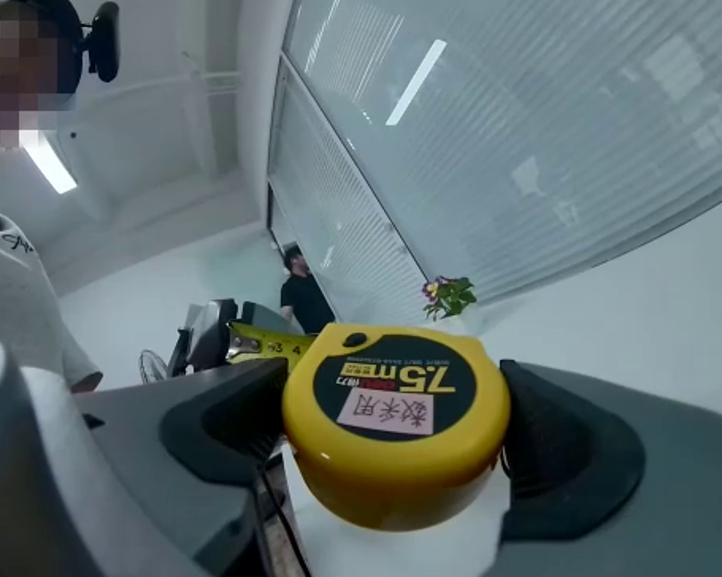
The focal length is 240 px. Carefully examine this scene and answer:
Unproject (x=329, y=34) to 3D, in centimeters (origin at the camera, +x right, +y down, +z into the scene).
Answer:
(-15.5, -94.8, 60.6)

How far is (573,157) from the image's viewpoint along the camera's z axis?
30.0 centimetres

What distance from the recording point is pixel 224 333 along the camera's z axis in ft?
0.444

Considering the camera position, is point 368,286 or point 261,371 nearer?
point 261,371

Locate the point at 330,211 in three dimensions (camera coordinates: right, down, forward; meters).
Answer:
(-0.159, -0.385, 1.175)

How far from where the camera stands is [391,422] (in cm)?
7.9

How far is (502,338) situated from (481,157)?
1.309 feet

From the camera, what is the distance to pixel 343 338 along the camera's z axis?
108 millimetres

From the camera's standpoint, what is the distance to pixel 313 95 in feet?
2.804

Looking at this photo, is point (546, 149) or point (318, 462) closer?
point (318, 462)

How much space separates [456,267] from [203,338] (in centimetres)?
66.1

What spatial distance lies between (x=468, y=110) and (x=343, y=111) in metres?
0.535

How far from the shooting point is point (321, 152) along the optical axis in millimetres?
1019

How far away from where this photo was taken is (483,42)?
297 millimetres

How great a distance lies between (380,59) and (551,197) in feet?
2.056

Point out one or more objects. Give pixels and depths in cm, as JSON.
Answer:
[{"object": "yellow tape measure", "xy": [391, 397], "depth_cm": 8.5}]

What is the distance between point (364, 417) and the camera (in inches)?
3.18

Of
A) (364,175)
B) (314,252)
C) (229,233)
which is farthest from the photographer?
(229,233)
